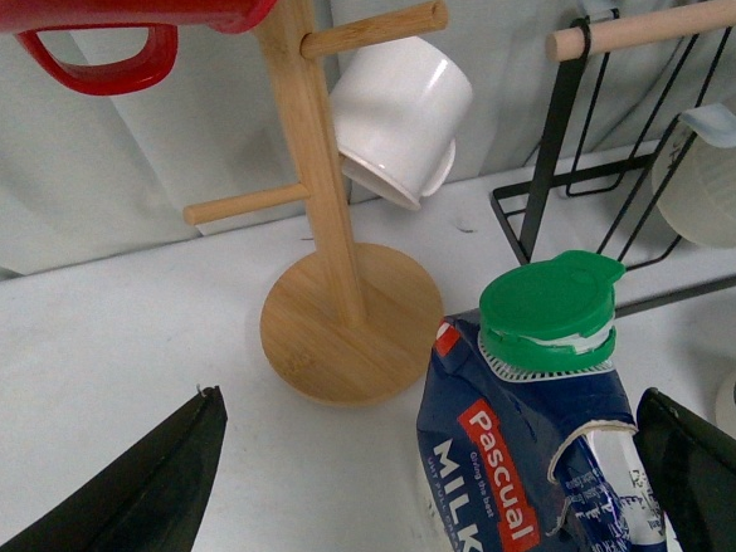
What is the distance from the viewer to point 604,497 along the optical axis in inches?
3.77

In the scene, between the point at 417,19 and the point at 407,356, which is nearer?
the point at 417,19

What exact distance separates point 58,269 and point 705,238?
46.2 centimetres

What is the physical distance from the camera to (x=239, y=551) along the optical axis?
0.277 m

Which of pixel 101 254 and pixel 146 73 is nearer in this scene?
pixel 146 73

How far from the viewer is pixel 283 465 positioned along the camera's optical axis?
30.2 cm

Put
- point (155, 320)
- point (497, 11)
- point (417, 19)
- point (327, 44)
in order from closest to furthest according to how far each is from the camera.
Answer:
point (417, 19) < point (327, 44) < point (497, 11) < point (155, 320)

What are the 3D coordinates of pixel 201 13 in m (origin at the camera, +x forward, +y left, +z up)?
(0.133, 0.043, 0.069)

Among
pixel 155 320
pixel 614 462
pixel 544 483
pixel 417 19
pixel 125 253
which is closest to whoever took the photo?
pixel 614 462

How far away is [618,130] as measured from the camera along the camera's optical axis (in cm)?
38.5

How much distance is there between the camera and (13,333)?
1.227ft

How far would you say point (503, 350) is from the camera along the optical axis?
114 millimetres

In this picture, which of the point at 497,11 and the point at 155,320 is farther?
the point at 155,320

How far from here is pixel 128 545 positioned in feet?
0.223

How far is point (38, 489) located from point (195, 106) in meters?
0.252

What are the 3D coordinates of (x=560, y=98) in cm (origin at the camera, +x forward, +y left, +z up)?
(25.7, -9.9, 9.1)

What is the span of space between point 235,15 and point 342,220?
0.126 metres

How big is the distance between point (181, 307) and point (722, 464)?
35.7cm

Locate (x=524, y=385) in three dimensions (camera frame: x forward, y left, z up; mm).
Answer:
(111, -35, -24)

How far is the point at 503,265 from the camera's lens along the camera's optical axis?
374 mm

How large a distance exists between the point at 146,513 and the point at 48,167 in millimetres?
299

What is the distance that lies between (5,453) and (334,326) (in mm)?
227

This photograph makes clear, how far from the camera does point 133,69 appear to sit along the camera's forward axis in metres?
0.159
